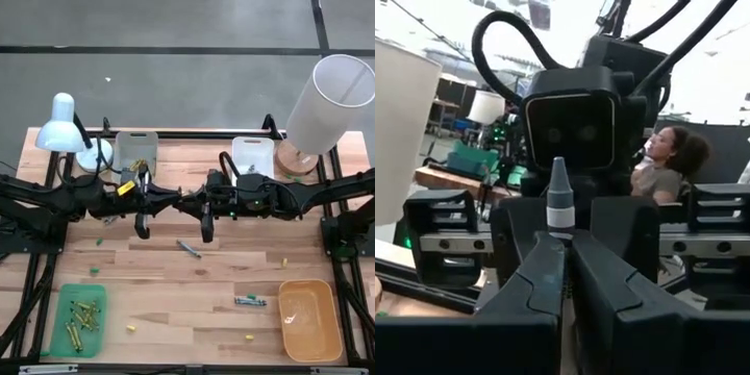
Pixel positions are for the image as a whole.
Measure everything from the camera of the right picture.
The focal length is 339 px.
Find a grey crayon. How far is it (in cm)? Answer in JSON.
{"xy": [559, 225], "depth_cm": 10.4}
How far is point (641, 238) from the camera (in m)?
0.148
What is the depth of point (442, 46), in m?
5.141
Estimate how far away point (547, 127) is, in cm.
17.4
